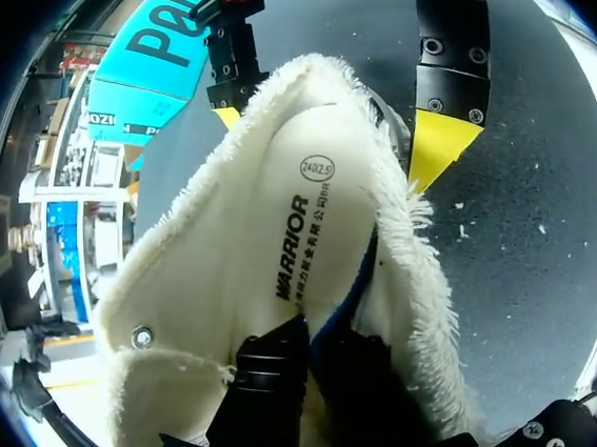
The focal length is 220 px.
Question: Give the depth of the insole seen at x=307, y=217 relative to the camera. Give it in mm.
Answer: 104mm.

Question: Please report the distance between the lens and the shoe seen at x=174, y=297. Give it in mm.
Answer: About 77mm.

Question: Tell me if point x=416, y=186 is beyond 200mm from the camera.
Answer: No.

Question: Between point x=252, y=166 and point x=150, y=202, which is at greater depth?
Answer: Point x=150, y=202 is deeper.

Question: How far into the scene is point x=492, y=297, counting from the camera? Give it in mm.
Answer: Close to 65mm.

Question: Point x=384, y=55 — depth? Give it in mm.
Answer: Maybe 96mm.

